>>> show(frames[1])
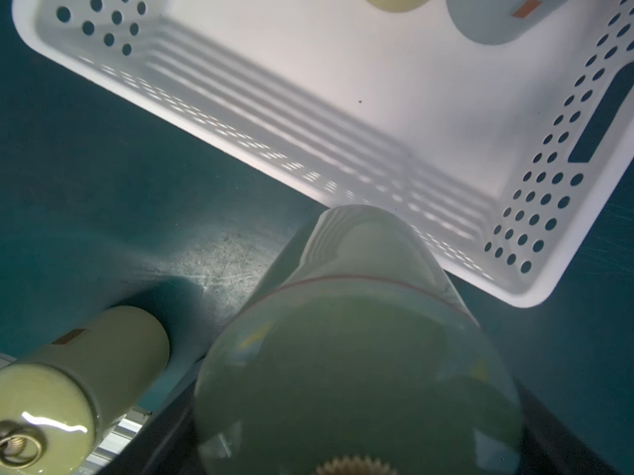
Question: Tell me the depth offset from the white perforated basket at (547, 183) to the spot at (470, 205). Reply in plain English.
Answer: 1.8in behind.

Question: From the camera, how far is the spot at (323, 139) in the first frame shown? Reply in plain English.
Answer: It's roughly 9.3in from the lens.

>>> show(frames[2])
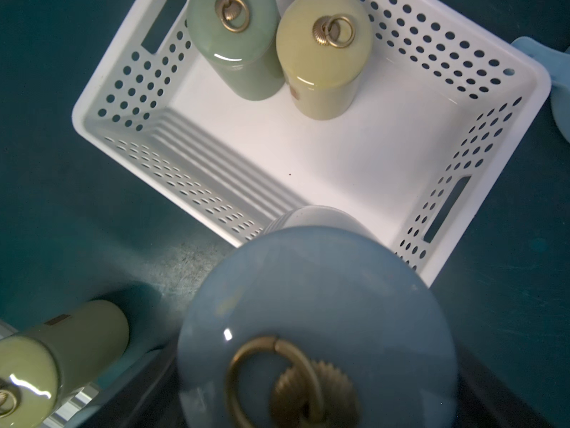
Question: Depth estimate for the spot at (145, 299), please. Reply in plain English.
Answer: Close to 12.5in.

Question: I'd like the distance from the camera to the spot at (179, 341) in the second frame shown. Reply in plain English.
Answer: Its depth is about 2.9in.

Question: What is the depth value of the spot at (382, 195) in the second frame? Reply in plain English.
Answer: Its depth is about 10.8in.

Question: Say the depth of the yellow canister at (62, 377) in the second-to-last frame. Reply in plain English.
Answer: 7.8in from the camera.

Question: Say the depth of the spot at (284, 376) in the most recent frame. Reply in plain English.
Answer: Looks like 2.6in.

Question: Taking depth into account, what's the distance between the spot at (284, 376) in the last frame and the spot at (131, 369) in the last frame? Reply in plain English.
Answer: About 13.4in.

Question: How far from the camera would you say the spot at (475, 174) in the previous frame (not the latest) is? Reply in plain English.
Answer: 9.1in.

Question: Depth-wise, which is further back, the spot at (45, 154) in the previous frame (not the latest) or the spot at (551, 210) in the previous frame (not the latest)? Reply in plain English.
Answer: I think the spot at (45, 154) in the previous frame (not the latest).

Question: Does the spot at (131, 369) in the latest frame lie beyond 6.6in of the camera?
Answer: yes

